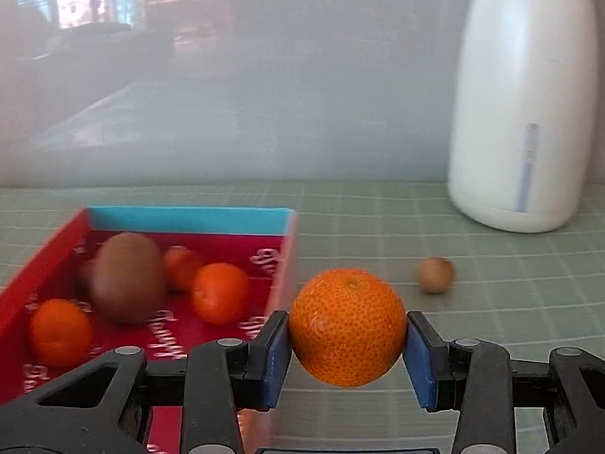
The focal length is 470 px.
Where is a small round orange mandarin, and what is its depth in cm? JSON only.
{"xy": [346, 315], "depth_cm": 12.2}
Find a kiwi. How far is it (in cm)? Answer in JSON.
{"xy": [129, 276], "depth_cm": 26.4}
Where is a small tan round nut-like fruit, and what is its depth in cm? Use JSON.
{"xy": [436, 273], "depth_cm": 30.8}
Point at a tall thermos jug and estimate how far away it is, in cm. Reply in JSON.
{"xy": [526, 90], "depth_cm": 33.4}
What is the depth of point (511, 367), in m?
0.089
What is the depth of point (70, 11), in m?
0.431
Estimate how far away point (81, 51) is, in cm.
45.2
